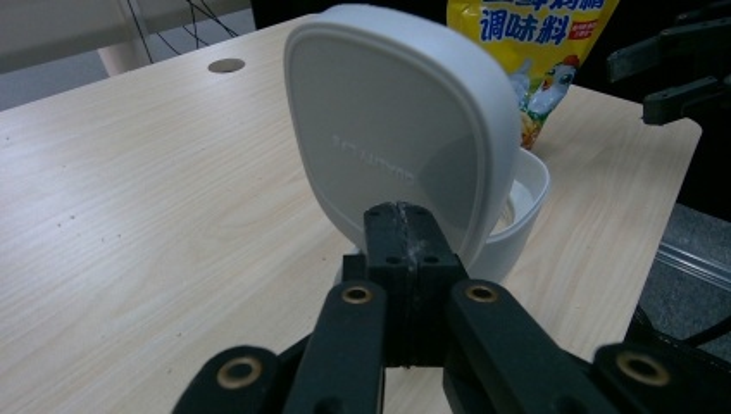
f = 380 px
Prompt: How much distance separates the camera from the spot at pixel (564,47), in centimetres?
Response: ~28.4 centimetres

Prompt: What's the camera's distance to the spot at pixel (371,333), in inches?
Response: ~2.4 inches

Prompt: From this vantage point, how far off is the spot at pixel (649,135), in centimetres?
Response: ~38.2 centimetres

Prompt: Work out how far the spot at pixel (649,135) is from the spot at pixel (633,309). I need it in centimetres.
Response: ~23.6 centimetres

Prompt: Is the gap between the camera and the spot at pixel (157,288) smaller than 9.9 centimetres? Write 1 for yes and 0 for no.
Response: 0

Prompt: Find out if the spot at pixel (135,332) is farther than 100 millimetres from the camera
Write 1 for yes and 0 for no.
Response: 1

